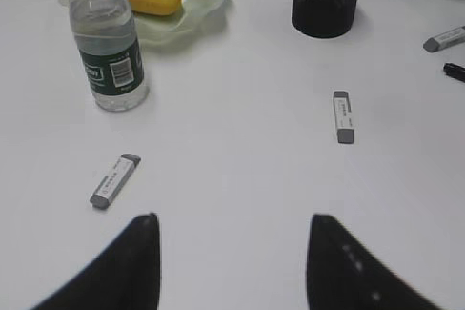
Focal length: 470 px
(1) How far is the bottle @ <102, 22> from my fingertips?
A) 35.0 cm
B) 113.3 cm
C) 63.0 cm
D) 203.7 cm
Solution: A
